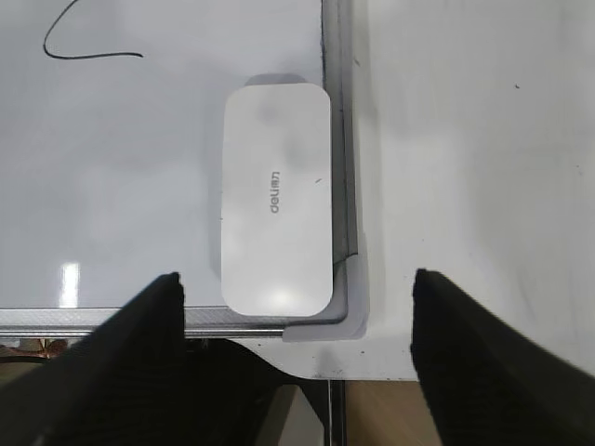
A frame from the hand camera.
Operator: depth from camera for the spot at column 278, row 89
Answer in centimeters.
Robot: 26.2 centimeters or so.
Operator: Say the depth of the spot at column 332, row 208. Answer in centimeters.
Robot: Roughly 24.7 centimeters from the viewpoint.
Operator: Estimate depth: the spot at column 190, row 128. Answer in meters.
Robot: The camera is 0.289 meters from the spot at column 190, row 128.
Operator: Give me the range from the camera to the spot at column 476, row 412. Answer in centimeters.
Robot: I'd estimate 8.4 centimeters.
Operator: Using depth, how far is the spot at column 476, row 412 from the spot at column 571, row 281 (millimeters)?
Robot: It's about 216 millimeters.
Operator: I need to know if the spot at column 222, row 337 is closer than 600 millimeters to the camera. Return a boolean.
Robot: true
